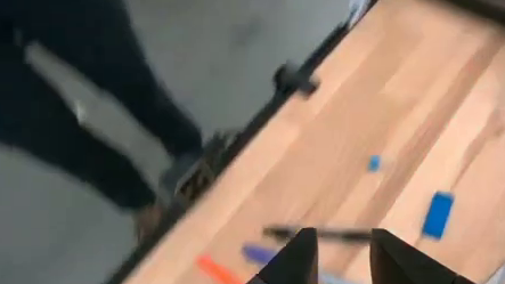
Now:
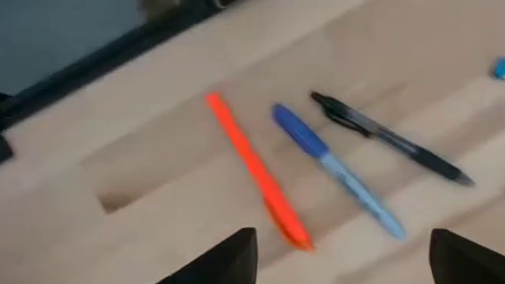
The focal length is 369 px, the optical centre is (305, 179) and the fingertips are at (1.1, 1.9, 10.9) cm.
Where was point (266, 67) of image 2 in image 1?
[227, 229]
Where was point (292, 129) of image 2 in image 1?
[260, 256]
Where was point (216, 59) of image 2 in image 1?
[195, 238]
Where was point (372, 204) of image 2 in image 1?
[334, 282]
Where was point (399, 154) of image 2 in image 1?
[337, 241]
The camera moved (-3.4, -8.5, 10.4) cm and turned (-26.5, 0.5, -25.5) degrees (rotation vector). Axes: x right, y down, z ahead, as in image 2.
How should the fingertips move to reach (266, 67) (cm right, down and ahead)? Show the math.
Same point in image 1: (227, 229)
Lens distortion: small
Without the rotation = (227, 229) rotated by (26.5, -0.5, 25.5) degrees = (243, 16)
Disparity in y = 16 - 67 = -51 px
Pixels from centre = 16 - 179 = -163 px
Depth = (focal length * move down - pixels from centre * move ahead) / disparity = (369 * (-8.5) - (-163) * 10.4) / (-51) = (-3136.5 - (-1695.2)) / (-51) = -1441.3 / (-51) = 28.3 cm
Right of the camera = (x - centre x) * depth / focal length = (266 - 305) * 28.3 / 369 = -3.0 cm
Down from the camera = (y - centre y) * depth / focal length = (67 - 179) * 28.3 / 369 = -8.6 cm
Offset = (right, down, depth) - fingertips = (-3.0, -8.6, 28.3) - (1.1, 1.9, 10.9) = (-4.1, -10.5, 17.4) cm
Is that point where the fingertips would close? no
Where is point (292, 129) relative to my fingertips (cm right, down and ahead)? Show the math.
Same point in image 1: (260, 256)
Lens distortion: small
Without the rotation = (260, 256) rotated by (26.5, -0.5, 25.5) degrees = (265, 59)
Disparity in y = 59 - 129 = -70 px
Pixels from centre = 59 - 179 = -120 px
Depth = (focal length * move down - pixels from centre * move ahead) / disparity = (369 * (-8.5) - (-120) * 10.4) / (-70) = (-3136.5 - (-1248)) / (-70) = -1888.5 / (-70) = 27.0 cm
Right of the camera = (x - centre x) * depth / focal length = (292 - 305) * 27.0 / 369 = -1.0 cm
Down from the camera = (y - centre y) * depth / focal length = (129 - 179) * 27.0 / 369 = -3.7 cm
Offset = (right, down, depth) - fingertips = (-1.0, -3.7, 27.0) - (1.1, 1.9, 10.9) = (-2.1, -5.6, 16.1) cm
Is that point where the fingertips would close? no
